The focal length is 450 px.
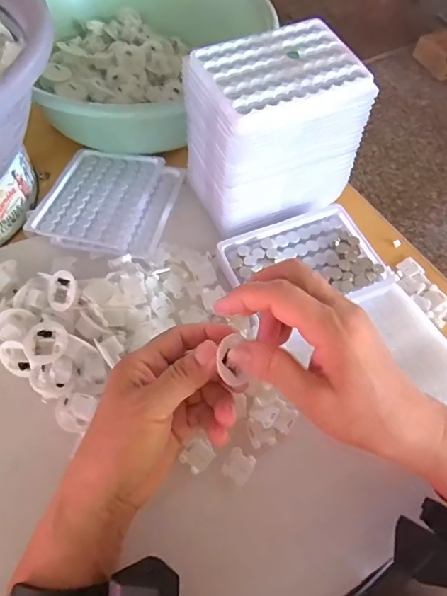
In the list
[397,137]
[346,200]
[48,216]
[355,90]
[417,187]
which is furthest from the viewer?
[397,137]

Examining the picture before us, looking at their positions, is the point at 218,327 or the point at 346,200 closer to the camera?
the point at 218,327

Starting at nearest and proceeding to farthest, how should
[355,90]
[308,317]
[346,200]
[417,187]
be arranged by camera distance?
[308,317] → [355,90] → [346,200] → [417,187]

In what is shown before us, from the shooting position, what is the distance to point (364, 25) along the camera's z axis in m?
1.897

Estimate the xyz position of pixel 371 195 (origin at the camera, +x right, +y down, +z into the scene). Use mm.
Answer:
(480, -332, 1458)

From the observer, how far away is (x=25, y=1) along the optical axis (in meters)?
0.346

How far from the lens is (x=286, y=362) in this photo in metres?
0.249

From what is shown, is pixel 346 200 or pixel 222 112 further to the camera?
pixel 346 200

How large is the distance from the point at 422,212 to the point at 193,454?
53.06 inches

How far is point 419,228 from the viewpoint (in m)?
1.412

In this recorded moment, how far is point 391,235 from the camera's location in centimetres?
45.7

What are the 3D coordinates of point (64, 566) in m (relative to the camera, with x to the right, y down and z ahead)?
(-0.086, 0.146, 0.245)

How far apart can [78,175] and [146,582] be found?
375 millimetres

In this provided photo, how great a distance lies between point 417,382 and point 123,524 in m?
0.252

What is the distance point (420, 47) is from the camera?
5.924ft

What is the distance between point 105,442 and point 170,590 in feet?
0.281

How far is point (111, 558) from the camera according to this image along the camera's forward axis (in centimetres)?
26.5

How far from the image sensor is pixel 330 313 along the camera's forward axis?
0.795 ft

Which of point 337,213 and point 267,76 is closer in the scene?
point 267,76

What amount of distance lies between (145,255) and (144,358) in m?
0.138

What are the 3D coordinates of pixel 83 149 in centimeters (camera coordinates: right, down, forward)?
(-15.1, -16.1, 48.9)

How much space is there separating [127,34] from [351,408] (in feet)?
1.742

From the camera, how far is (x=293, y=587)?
30.2 cm
